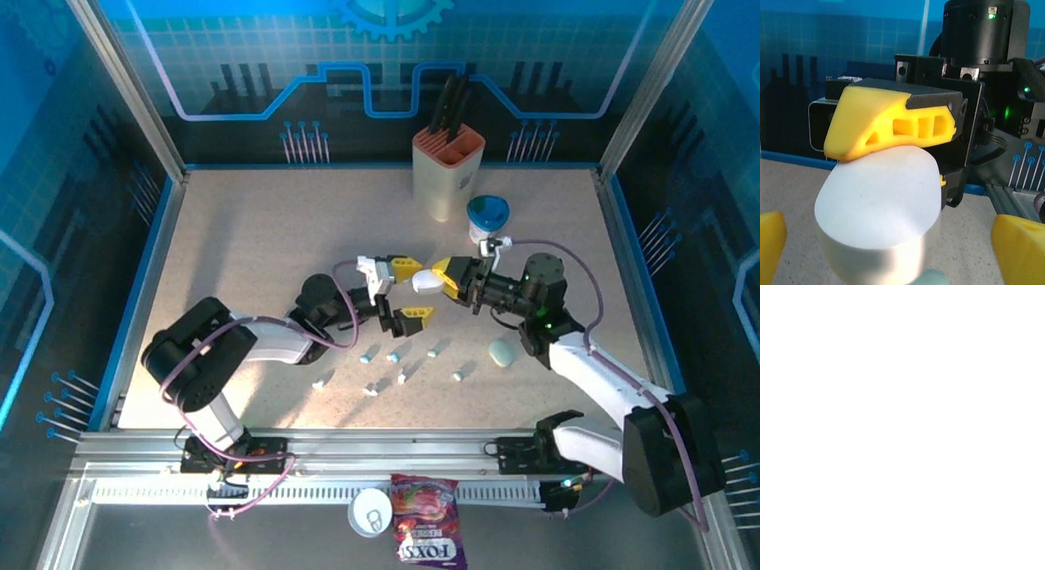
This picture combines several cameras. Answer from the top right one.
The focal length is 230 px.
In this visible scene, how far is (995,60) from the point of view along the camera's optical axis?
19.8 cm

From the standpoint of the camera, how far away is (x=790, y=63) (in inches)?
24.91

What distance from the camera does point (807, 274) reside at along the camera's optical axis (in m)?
0.32

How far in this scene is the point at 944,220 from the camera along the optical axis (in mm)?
480

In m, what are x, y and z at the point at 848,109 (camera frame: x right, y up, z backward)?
(-0.023, 0.014, -0.097)

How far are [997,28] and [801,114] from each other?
24.32 inches

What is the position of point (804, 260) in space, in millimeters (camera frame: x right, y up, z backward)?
(-148, -179, -337)

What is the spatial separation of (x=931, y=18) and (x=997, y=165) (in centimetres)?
41.7

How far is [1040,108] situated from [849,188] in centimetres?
19.0

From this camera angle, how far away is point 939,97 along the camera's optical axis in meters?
0.11

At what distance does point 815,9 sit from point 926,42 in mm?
303

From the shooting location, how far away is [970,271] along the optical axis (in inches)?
14.34

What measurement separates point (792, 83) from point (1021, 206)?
0.69m

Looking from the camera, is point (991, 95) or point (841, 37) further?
point (841, 37)

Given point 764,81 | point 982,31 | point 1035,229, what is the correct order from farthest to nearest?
point 764,81 > point 982,31 > point 1035,229

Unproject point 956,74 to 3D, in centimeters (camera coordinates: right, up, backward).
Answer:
(3.3, 4.2, -14.6)

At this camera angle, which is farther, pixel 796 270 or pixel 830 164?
pixel 830 164

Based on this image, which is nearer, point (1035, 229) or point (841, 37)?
point (1035, 229)

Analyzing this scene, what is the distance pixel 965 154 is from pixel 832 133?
0.08 meters

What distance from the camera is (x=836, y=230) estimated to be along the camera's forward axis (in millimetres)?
61

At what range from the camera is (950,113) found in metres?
0.12

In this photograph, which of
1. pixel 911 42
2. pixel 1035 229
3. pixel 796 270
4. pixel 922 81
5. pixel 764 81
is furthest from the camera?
pixel 764 81

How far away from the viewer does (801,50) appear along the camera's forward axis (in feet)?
2.03
